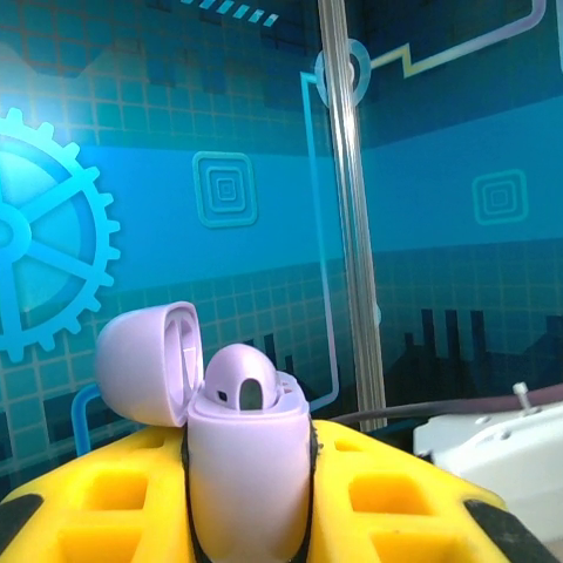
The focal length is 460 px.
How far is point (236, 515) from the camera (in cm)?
6.3
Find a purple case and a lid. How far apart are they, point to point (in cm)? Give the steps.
Purple case: at (248, 468), depth ≈ 7.1 cm
Lid: at (149, 361), depth ≈ 7.7 cm
Gap across the image ≈ 2.3 cm
Depth gap = 7.7 - 7.1 = 0.6 cm
Distance = √(gap across the image² + depth gap²) = √(2.3² + 0.6²) = 2.4 cm
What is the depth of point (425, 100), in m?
0.747
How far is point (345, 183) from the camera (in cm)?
85.6
